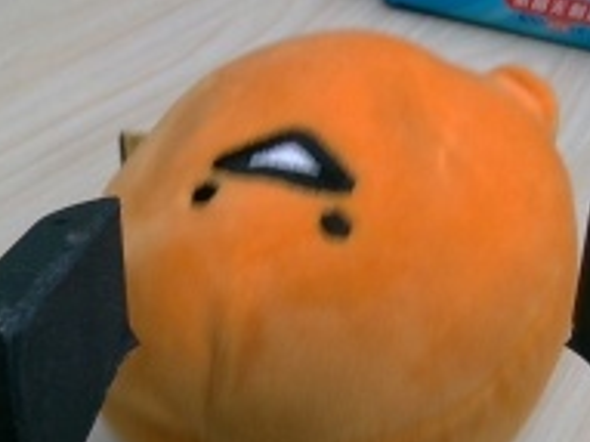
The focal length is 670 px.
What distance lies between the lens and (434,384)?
0.402 feet

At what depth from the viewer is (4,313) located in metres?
0.07

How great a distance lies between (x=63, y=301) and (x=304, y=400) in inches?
2.16

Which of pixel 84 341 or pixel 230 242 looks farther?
pixel 230 242

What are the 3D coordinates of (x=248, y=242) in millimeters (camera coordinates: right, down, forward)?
(-8, 4, 122)

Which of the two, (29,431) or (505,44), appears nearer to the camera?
(29,431)

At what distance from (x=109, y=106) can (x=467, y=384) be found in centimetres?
22.6

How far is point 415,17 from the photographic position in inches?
14.85

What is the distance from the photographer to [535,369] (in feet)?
0.45

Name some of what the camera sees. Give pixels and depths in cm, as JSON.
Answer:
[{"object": "toy", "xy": [341, 289], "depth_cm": 12.0}]

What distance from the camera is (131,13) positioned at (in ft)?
1.17

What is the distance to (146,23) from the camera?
351mm

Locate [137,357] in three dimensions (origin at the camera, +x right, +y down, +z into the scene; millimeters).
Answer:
(-25, 21, 106)

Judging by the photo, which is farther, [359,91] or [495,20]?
[495,20]

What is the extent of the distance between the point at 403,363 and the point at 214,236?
1.59 inches

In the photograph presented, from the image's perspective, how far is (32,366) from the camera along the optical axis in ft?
0.23

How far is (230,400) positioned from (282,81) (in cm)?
6.4

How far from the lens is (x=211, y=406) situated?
0.395 feet
